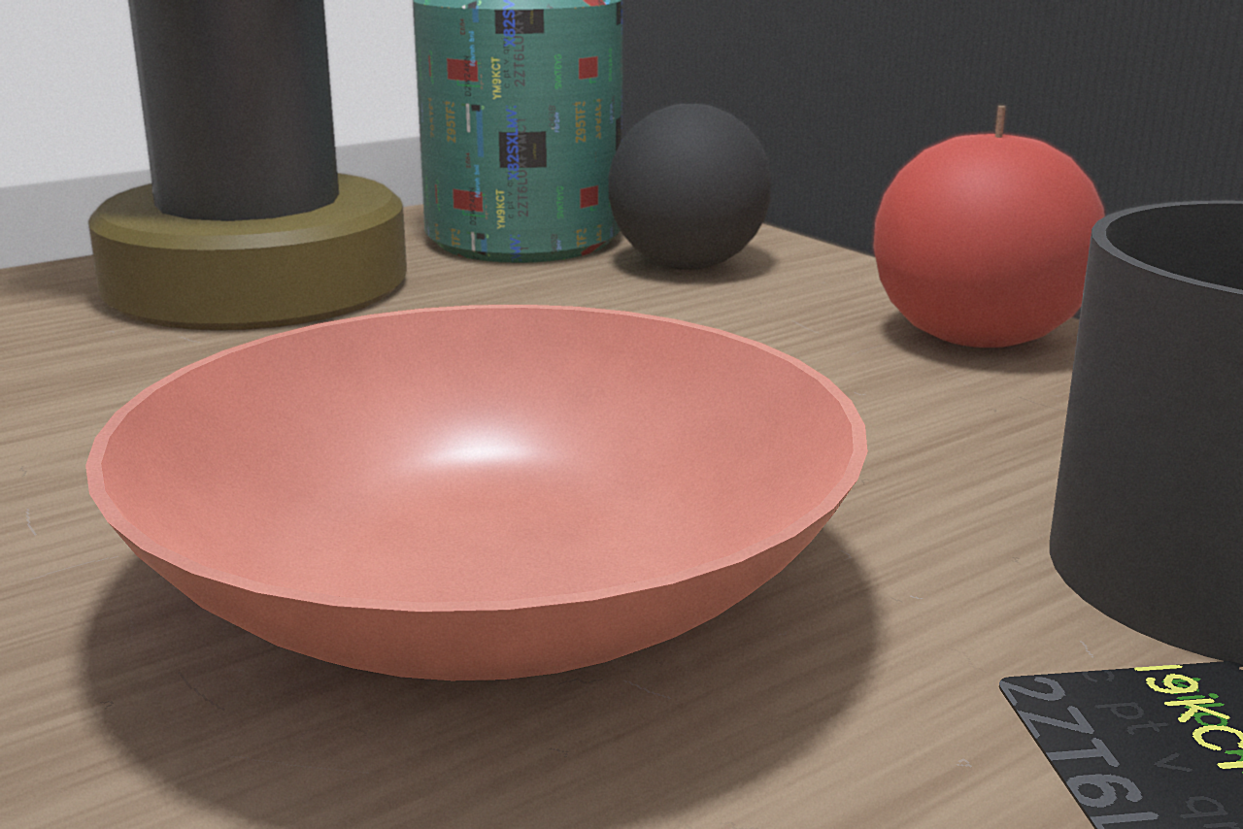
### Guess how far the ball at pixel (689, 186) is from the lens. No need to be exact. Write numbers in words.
Fifty-two centimetres.

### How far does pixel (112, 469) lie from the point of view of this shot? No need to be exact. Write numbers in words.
Twenty-nine centimetres.

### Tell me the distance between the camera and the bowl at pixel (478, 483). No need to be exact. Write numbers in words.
Thirty-six centimetres.

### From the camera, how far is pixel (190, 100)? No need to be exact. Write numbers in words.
Forty-eight centimetres.

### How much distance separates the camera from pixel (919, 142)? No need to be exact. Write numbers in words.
Three hundred fifty-four centimetres.

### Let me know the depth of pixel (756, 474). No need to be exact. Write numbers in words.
Thirty-three centimetres.

